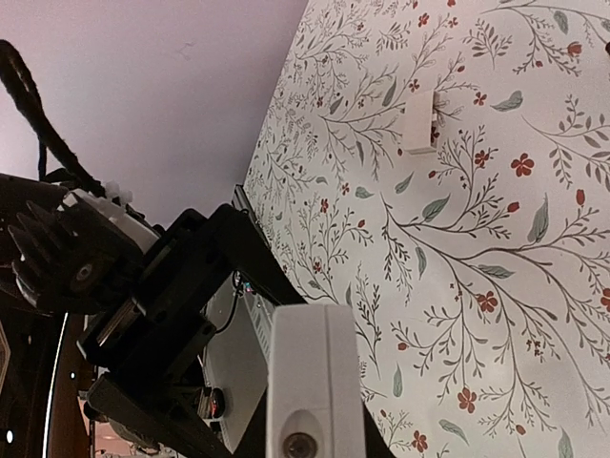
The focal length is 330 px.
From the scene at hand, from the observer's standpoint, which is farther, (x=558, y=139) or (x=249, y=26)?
(x=249, y=26)

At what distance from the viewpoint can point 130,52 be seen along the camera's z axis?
1.764 ft

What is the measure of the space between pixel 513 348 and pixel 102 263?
0.228 meters

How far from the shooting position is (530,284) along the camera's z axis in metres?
0.170

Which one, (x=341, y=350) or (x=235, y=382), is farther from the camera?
(x=235, y=382)

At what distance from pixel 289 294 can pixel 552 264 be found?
15.8cm

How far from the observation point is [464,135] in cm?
23.0

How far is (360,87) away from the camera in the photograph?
0.366 meters

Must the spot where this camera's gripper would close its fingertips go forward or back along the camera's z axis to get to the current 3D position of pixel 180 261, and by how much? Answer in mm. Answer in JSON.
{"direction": "forward", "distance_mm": 54}

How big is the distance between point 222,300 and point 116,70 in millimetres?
584

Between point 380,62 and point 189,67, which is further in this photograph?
point 189,67

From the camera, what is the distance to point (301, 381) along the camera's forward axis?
63 millimetres

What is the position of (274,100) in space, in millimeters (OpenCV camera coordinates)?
(-67, -262, 636)

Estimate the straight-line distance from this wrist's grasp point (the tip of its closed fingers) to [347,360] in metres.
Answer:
0.037

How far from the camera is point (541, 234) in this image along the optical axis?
167mm

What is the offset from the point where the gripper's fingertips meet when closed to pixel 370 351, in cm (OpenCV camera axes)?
(6.0, 6.6, 20.1)

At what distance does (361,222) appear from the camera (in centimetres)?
33.6

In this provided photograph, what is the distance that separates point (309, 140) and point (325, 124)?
0.146ft

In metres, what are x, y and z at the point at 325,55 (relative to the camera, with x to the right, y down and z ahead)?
(0.030, -0.268, 0.459)

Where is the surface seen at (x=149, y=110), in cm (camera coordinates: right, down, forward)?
(-34.2, -25.6, 62.1)

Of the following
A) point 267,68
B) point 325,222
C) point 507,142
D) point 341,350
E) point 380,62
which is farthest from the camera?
point 267,68

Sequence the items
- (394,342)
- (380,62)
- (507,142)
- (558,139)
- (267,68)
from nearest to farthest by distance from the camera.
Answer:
(558,139)
(507,142)
(394,342)
(380,62)
(267,68)

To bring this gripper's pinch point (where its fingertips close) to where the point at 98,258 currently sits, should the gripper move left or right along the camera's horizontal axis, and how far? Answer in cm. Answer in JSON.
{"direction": "left", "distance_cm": 7.1}

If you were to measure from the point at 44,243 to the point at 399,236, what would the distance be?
264mm

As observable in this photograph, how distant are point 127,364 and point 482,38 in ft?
1.129

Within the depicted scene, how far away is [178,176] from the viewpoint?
72.8 cm

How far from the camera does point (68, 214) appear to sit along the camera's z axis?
0.076 m
